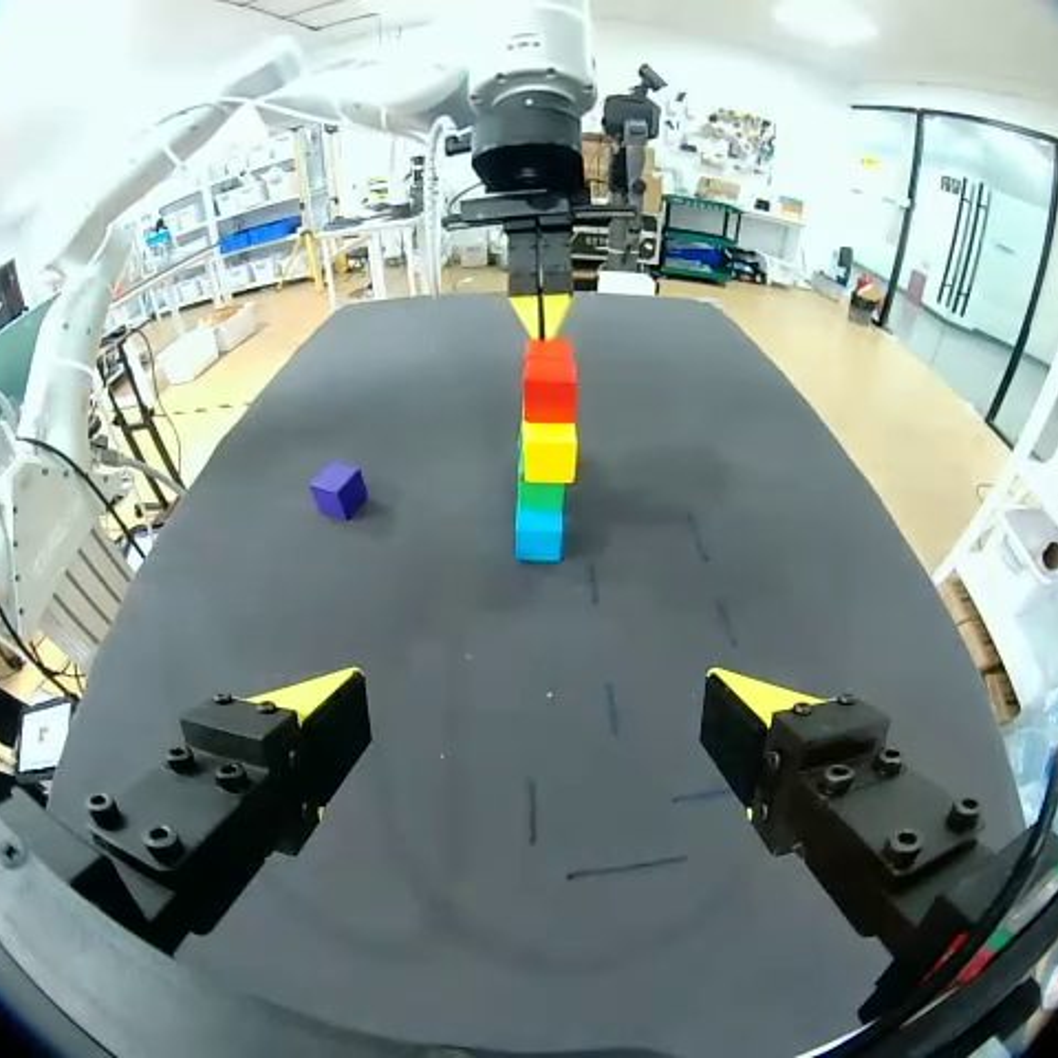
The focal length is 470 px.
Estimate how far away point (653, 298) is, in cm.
75.6
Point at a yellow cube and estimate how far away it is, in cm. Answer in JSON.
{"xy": [549, 441], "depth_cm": 26.4}
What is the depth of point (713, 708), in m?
0.09
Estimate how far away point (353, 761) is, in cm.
8.7
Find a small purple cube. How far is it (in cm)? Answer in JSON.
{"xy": [340, 490], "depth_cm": 31.9}
